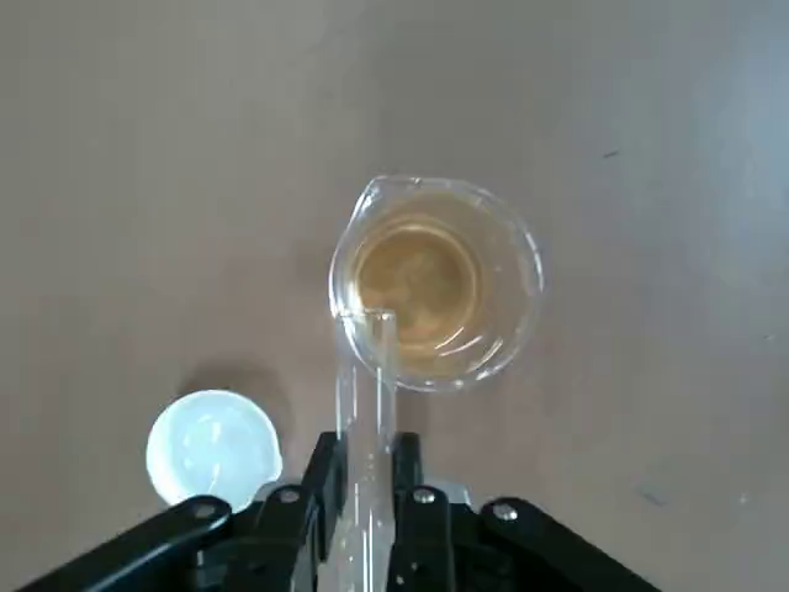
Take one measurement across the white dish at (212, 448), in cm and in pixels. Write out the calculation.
Actual size ≈ 6.8 cm
Edge pixels: (147, 443), (280, 454)
Apparent size = √((280 − 147)² + (454 − 443)²) = 133 px
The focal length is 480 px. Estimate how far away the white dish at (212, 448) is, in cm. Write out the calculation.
Depth = focal length × actual size / apparent size = 480 × 6.8 / 133 = 24.5 cm
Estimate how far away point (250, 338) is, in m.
0.265
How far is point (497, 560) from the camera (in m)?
0.098
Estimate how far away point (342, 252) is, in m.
0.258
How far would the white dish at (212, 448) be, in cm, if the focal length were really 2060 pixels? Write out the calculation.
Depth = focal length × actual size / apparent size = 2060 × 6.8 / 133 = 105.3 cm
